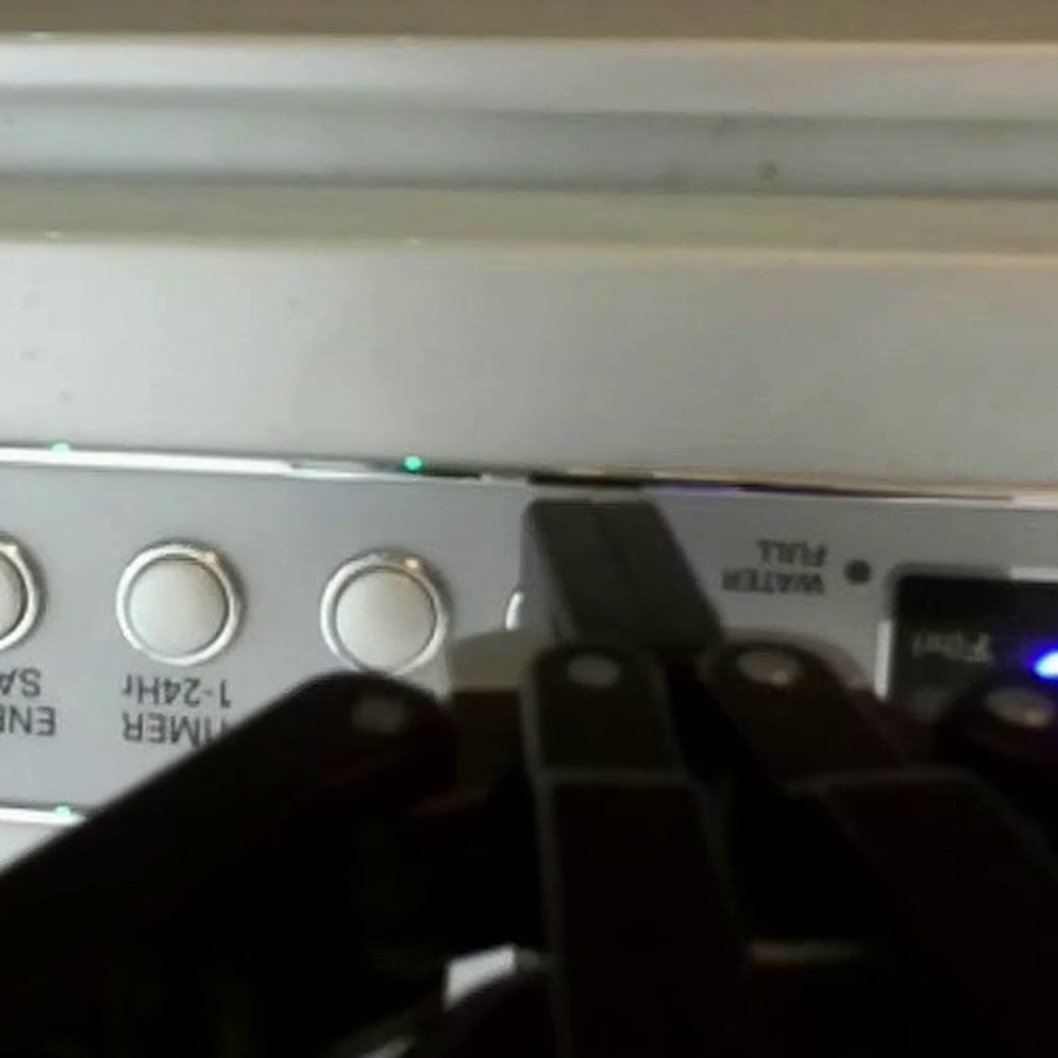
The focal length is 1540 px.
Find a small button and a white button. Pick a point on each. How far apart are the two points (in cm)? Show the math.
Small button: pixel (387, 603), depth ≈ 18.7 cm
White button: pixel (181, 599), depth ≈ 19.1 cm
Gap in the image plane ≈ 2.5 cm
Depth gap = 19.1 - 18.7 = 0.4 cm
Straight-line distance = √(gap in the image plane² + depth gap²) = √(2.5² + 0.4²) = 2.5 cm
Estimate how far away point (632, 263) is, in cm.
17.9
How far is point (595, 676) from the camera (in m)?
0.126
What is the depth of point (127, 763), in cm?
19.6
